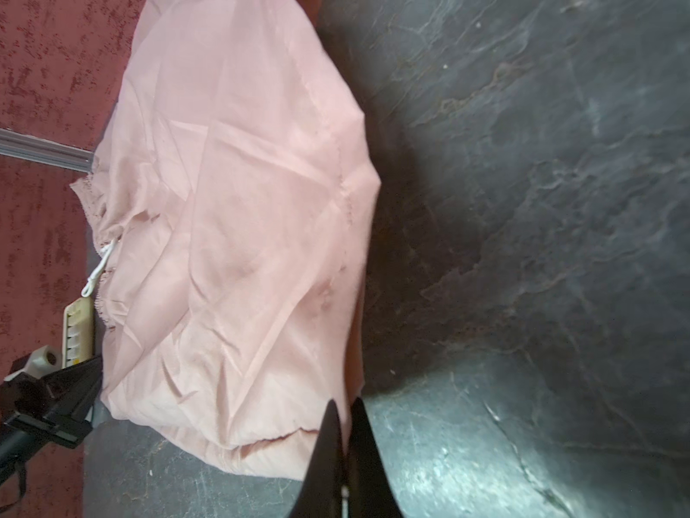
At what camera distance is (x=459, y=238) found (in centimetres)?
12.6

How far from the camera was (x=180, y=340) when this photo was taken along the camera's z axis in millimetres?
205

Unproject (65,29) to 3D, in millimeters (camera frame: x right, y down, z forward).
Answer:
(-428, -330, 429)

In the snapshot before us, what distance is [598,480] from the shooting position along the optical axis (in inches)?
3.78

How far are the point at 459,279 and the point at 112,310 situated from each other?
394 millimetres

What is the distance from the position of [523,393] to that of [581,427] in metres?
0.02

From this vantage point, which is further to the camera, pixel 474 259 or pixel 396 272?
pixel 396 272

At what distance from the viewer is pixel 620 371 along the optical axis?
0.307 ft

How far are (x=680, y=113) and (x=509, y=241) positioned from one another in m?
0.06

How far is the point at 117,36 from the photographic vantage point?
0.45 m

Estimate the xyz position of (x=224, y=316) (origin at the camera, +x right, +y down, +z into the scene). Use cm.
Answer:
(-7.5, 3.3, 18.1)

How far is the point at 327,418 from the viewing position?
0.08 meters

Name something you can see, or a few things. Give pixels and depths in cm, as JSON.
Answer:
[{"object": "thin pink fabric", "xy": [245, 224], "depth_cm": 17.4}]

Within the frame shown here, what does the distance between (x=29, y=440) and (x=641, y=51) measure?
594 mm

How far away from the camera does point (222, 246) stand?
0.18 meters

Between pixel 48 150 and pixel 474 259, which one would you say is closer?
pixel 474 259

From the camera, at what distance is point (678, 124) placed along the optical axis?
0.09 m

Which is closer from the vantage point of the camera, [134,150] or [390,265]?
[390,265]
